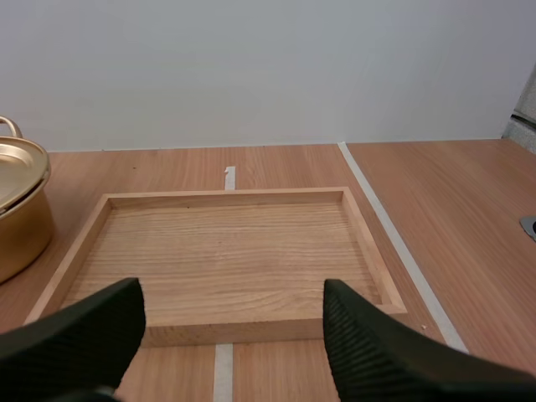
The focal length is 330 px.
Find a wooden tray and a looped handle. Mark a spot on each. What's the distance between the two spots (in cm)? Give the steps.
Wooden tray: pixel (231, 265), depth ≈ 28.0 cm
Looped handle: pixel (15, 131), depth ≈ 33.3 cm
Offset in the image plane ≈ 26.4 cm
Depth offset = 33.3 - 28.0 = 5.3 cm
Distance = sqrt(offset in the image plane^2 + depth offset^2) = sqrt(26.4^2 + 5.3^2) = 26.9 cm
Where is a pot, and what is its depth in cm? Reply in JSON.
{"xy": [27, 225], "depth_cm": 26.9}
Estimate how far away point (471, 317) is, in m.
0.25
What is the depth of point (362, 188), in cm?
39.3
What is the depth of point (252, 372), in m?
0.21
